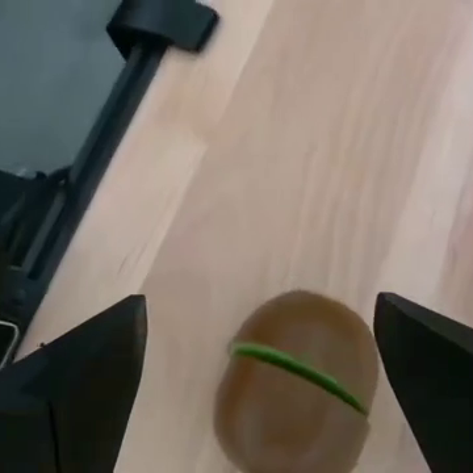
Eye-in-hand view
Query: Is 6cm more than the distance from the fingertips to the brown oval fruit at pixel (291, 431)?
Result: yes
